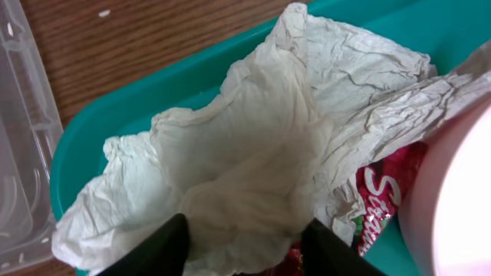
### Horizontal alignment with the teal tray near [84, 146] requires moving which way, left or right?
Left.

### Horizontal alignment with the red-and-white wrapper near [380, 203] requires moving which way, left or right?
Right.

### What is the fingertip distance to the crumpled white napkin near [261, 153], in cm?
3.0 centimetres, roughly.

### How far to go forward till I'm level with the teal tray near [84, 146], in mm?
About 44 millimetres.

